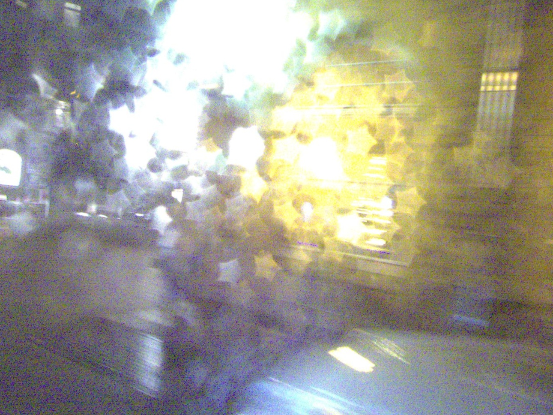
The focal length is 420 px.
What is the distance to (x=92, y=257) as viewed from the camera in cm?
843

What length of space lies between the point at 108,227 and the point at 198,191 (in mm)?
10106

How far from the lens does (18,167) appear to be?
92.5 feet

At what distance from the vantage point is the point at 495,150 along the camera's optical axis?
15.0 ft

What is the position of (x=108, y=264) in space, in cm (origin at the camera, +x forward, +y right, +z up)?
(781, -324, -105)

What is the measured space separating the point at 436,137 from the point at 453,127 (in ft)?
0.63

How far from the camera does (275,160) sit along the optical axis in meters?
6.00

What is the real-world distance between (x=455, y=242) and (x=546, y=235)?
80 centimetres

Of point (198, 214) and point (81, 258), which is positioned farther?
point (81, 258)

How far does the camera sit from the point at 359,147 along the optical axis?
70.7 ft

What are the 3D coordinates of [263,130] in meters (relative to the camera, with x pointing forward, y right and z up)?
(5.91, -0.20, 1.02)

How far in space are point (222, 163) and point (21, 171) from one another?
27940mm

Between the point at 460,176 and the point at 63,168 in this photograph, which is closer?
the point at 460,176

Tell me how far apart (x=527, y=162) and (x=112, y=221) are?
1243 centimetres

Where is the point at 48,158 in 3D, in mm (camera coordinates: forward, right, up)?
(24288, -13783, 2869)

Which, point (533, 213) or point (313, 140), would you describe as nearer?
point (533, 213)

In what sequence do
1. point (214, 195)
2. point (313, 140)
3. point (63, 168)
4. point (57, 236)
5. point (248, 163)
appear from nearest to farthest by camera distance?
1. point (214, 195)
2. point (248, 163)
3. point (313, 140)
4. point (57, 236)
5. point (63, 168)

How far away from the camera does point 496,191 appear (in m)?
4.54

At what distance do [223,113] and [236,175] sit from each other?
0.96 m

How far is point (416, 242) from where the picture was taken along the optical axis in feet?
16.4

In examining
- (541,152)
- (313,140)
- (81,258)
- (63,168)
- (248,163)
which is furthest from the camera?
(63,168)

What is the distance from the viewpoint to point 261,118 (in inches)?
234

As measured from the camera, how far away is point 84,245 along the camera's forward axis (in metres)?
10.1
